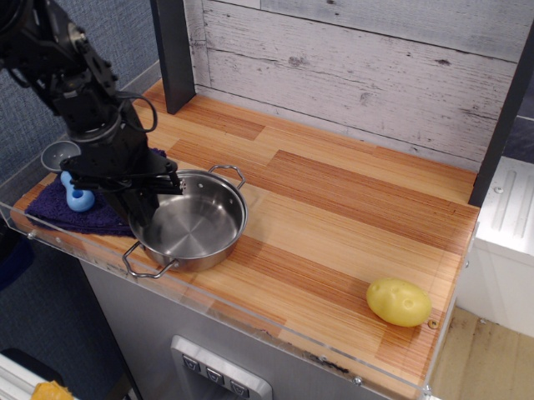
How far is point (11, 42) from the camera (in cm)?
26.7
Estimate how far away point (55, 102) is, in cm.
34.3
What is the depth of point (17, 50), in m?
0.279
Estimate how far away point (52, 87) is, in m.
0.349
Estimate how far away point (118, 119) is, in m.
0.370
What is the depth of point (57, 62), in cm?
30.9
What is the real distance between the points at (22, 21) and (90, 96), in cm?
9.9
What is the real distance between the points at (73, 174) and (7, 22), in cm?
19.6
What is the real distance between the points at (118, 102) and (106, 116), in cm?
3.0
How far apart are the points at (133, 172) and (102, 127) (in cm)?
4.6
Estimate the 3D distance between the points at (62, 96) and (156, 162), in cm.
8.7
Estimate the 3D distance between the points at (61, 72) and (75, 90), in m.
0.030
